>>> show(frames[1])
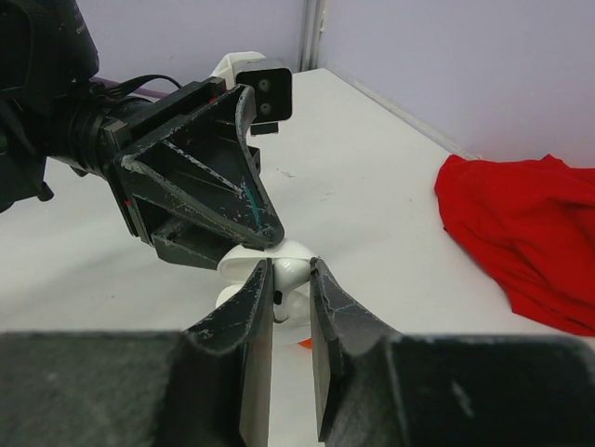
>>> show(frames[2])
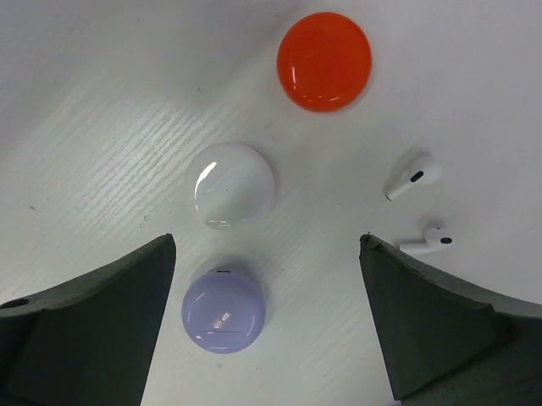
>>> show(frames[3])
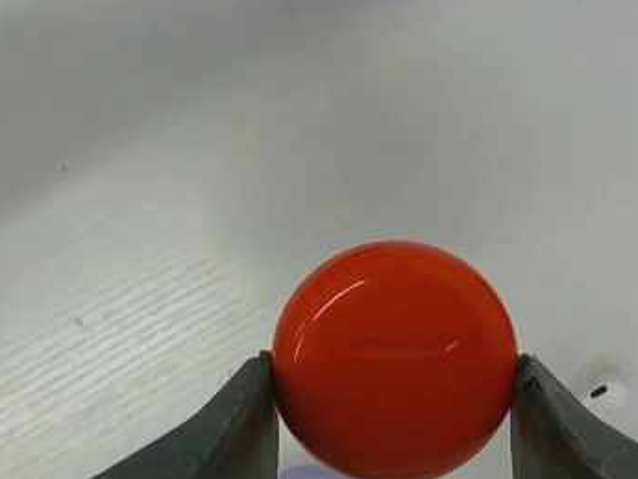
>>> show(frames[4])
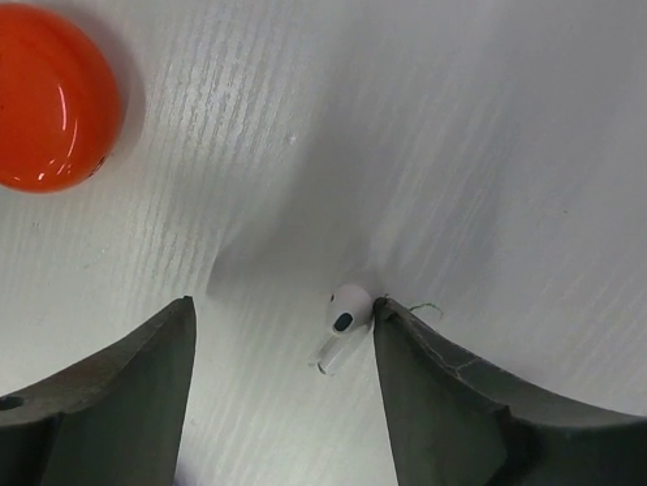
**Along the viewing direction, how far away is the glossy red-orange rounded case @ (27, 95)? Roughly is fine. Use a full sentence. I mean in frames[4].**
Relative to the camera, the glossy red-orange rounded case @ (27, 95) sits at a depth of 12 centimeters.

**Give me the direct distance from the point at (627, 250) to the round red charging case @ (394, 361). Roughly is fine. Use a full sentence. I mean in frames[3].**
The point at (627, 250) and the round red charging case @ (394, 361) sit about 23 centimeters from each other.

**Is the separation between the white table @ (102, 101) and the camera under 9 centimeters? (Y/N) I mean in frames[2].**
N.

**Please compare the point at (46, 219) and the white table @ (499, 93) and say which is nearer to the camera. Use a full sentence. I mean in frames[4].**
Of the point at (46, 219) and the white table @ (499, 93), the camera is closer to the white table @ (499, 93).

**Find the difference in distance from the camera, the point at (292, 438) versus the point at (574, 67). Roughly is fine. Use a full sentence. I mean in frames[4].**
From the viewpoint, the point at (292, 438) is farther than the point at (574, 67) by approximately 5 centimeters.

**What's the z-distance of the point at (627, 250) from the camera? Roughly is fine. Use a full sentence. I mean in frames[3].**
The estimated depth of the point at (627, 250) from the camera is 32 centimeters.

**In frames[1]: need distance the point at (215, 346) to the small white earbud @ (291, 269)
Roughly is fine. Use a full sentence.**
The point at (215, 346) and the small white earbud @ (291, 269) sit about 8 centimeters from each other.

